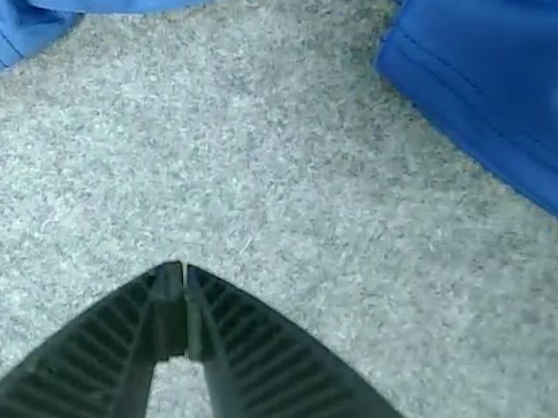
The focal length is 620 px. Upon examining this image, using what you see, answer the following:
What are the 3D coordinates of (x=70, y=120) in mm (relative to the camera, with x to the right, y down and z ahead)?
(-75, -32, 215)

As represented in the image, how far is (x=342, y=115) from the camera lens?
0.709 feet

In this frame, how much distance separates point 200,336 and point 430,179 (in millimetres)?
129

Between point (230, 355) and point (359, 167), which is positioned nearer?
point (230, 355)

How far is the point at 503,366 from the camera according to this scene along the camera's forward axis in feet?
0.788

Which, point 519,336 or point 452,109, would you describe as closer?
point 452,109

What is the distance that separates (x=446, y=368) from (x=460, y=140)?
8.6cm

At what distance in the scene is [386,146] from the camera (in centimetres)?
21.9

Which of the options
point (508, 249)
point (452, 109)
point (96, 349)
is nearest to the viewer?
point (96, 349)

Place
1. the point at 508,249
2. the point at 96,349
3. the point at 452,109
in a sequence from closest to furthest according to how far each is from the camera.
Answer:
the point at 96,349 < the point at 452,109 < the point at 508,249

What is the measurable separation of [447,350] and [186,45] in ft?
0.479

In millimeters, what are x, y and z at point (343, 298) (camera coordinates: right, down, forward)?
(24, 33, 234)

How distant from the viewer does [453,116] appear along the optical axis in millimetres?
209

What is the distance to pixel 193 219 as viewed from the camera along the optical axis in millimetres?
225

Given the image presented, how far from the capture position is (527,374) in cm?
24.1

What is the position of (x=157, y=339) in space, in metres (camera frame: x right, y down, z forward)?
(-0.023, 0.025, 0.117)

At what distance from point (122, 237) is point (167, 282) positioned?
0.356 ft

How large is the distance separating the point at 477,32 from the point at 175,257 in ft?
0.417

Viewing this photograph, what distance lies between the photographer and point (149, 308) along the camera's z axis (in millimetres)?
114

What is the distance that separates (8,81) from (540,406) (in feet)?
0.749

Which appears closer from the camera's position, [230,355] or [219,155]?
[230,355]

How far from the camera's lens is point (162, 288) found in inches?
4.79

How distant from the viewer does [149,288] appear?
0.400ft
